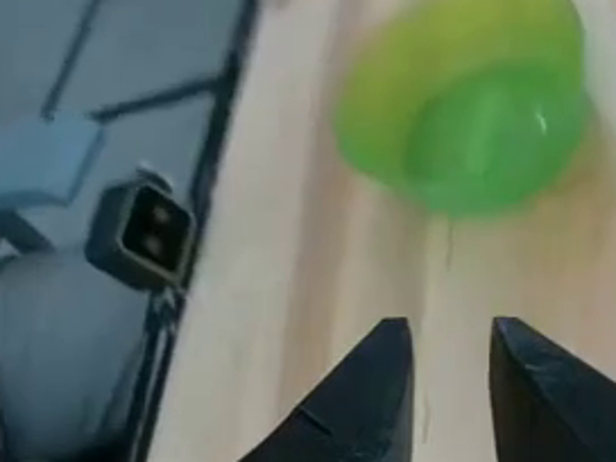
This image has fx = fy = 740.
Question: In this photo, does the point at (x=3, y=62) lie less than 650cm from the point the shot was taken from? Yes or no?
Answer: yes

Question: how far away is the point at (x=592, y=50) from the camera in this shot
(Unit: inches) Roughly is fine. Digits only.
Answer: 13

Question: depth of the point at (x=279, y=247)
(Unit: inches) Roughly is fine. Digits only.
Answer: 15

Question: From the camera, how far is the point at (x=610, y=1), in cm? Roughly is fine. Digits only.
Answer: 35

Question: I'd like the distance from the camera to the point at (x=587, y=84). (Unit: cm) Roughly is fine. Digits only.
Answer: 33

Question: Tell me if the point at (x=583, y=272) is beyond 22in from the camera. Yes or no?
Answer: no

